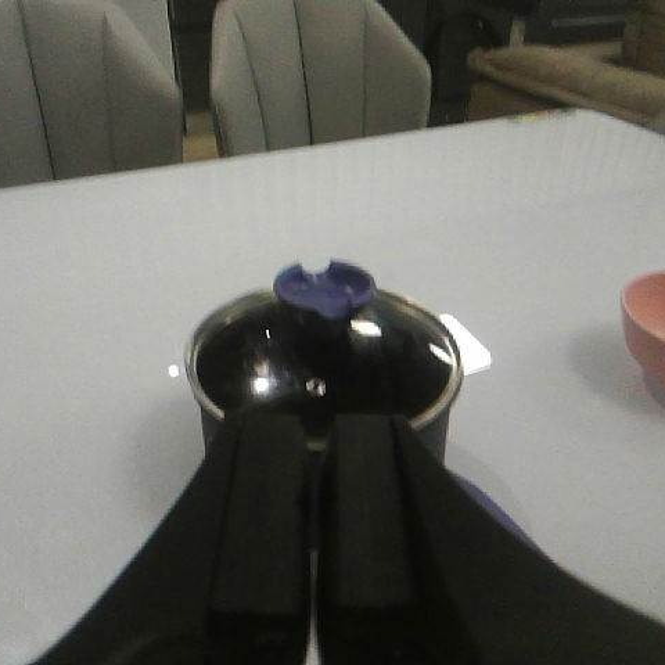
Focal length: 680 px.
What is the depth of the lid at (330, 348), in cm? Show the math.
Real size ≈ 16.7 cm
Edges: (186, 360), (452, 338)
Size in the image = √((452 - 186)² + (360 - 338)²) = 267 px
Distance = focal length × real size / size in the image = 680 × 16.7 / 267 = 42.5 cm
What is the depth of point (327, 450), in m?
0.108
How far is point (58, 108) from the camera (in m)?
1.279
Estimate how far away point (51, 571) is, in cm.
39.5
